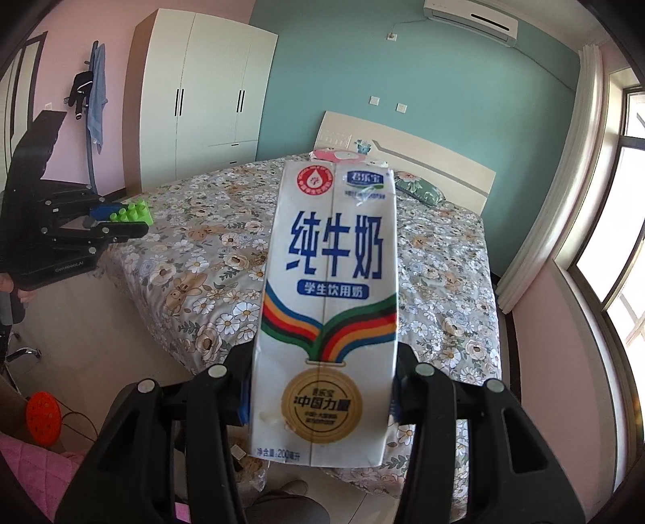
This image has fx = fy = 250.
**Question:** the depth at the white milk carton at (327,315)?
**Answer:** The depth is 8.5 cm.

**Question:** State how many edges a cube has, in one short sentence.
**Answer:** A cube has 12 edges.

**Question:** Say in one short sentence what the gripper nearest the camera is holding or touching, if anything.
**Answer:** The gripper is holding a white milk carton.

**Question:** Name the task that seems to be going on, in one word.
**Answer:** Grasping

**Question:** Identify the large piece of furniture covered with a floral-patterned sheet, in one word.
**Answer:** Bed

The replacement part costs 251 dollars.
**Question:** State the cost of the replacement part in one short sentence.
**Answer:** The replacement part costs 251 dollars.

